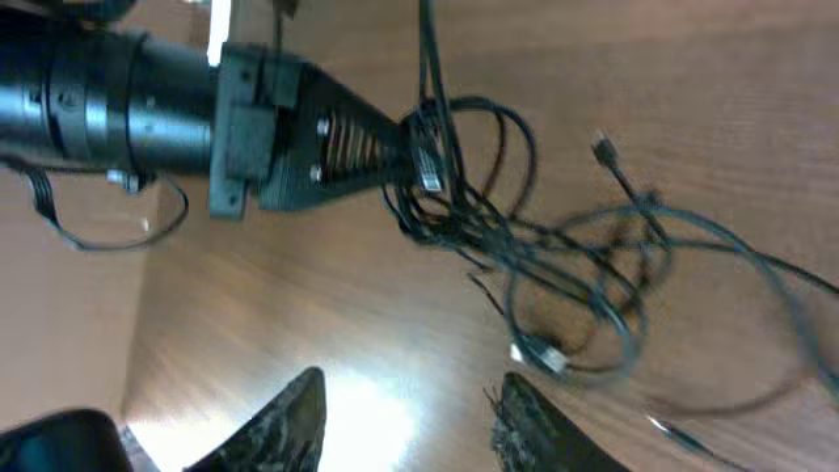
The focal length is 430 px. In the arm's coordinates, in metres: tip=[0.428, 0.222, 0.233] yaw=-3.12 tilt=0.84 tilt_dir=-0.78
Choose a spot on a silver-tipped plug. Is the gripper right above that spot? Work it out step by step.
Silver-tipped plug: pixel (544, 354)
Spot straight below the gripper: (638, 329)
Offset right in the picture ≈ -0.065 m
Offset up in the picture ≈ -0.022 m
Picture right, in the arm's axes = (cos(yaw), sin(yaw)) = (cos(-3.12), sin(-3.12)) = (-1.000, -0.022)
Picture up, in the arm's axes = (-sin(yaw), cos(yaw)) = (0.022, -1.000)
Move = offset right · picture right + offset up · picture up = -0.065 · (-1.000, -0.022) + (-0.022) · (0.022, -1.000) = (0.065, 0.023) m
Goal = tip + move = (0.428, 0.222) + (0.065, 0.023) = (0.493, 0.245) m
Distance to move = √(0.065² + 0.023²) = 0.069 m
Lined up (within 0.02 m)? 0.069 ≥ 0.02, so no
